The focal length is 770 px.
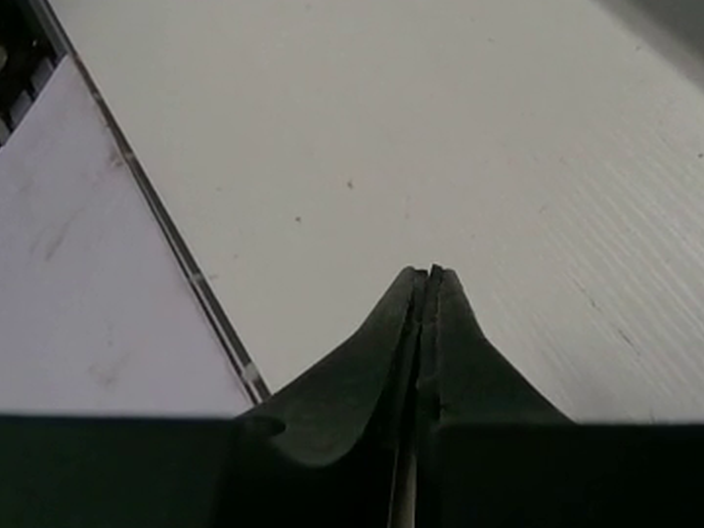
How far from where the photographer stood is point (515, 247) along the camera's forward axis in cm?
31.4

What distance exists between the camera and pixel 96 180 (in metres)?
0.49

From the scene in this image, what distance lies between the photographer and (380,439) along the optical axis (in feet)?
0.25

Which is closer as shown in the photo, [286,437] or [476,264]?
[286,437]

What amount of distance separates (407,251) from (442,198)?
29 millimetres

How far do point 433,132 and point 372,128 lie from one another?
0.113 ft

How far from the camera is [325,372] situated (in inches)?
3.81

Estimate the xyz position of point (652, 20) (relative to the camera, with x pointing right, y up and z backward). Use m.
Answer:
(0.117, 0.095, -0.282)

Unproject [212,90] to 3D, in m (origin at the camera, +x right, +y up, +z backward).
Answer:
(-0.076, 0.096, -0.432)

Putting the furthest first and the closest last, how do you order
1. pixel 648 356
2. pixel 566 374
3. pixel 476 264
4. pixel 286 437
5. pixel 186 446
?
pixel 476 264 → pixel 566 374 → pixel 648 356 → pixel 286 437 → pixel 186 446

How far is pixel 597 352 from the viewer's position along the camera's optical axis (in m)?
0.29

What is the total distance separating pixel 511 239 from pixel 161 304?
0.21 metres

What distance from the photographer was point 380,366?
0.317 ft

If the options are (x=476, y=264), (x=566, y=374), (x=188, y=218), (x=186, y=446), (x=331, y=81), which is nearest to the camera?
(x=186, y=446)

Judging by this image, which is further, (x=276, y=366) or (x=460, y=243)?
(x=276, y=366)

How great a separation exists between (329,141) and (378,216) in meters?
0.05

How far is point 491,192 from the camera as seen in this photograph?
0.32m

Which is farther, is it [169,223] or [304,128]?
[169,223]

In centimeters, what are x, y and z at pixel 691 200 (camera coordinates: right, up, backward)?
(12.6, 2.3, -27.0)

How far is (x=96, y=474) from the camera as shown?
1.38 inches

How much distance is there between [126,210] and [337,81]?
0.16 meters

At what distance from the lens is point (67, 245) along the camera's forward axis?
0.50 metres

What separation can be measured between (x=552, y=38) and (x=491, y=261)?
0.320 feet
